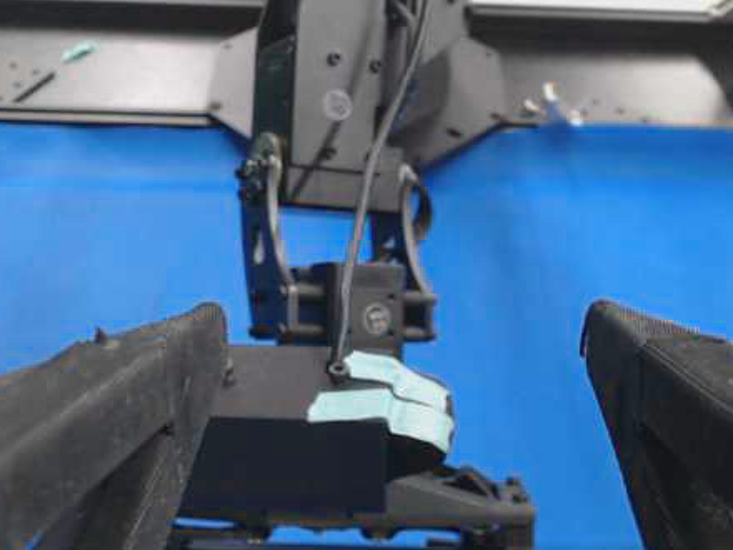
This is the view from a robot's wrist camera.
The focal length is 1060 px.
Determine the distance from the point at (x=652, y=14) to the point at (x=495, y=67). (Unit: cm) No need to be exact.
Answer:
About 18 cm.
Work out how far the point at (x=45, y=450) is from the point at (x=505, y=152). (Unit: cm) No need to be exact.
Answer:
About 63 cm.
dist the point at (x=475, y=414) to the point at (x=227, y=39), in cm? No need to be exact.
Answer:
About 42 cm.
Camera-to-point at (x=475, y=414) range, in cm? No need to be exact.
Answer:
About 54 cm.
Taking 30 cm as the threshold, is the point at (x=505, y=152) beyond it from the camera? (yes/no)
Answer:
Yes.
whats closer to the camera the point at (x=45, y=450) or the point at (x=648, y=87)
Answer:
The point at (x=45, y=450).
